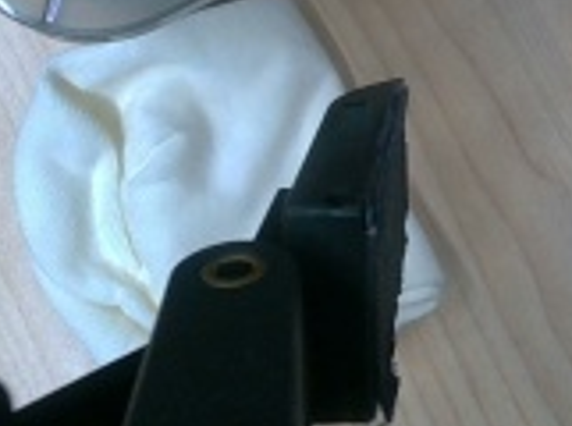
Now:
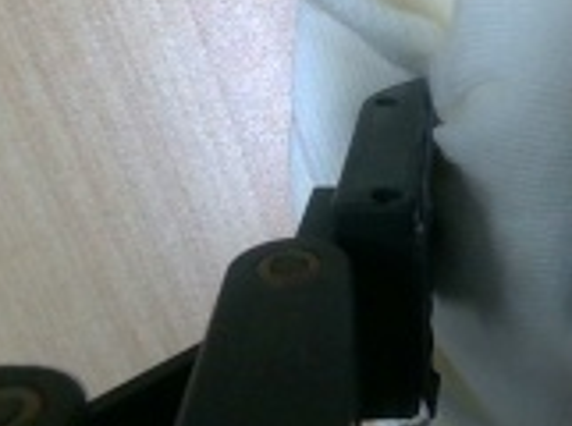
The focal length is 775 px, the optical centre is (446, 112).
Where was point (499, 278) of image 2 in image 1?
hidden
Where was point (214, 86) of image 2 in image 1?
out of view
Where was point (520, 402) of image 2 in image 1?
out of view
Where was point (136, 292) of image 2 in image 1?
out of view
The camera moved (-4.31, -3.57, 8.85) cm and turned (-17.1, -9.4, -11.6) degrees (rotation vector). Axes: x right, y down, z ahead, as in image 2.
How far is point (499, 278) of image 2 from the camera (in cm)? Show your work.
Same point in image 1: hidden, so can't triangulate
Estimated depth ~ 9.4 cm
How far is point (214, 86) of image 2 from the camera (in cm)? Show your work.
Same point in image 1: out of view, so can't triangulate
Estimated depth ~ 12.6 cm
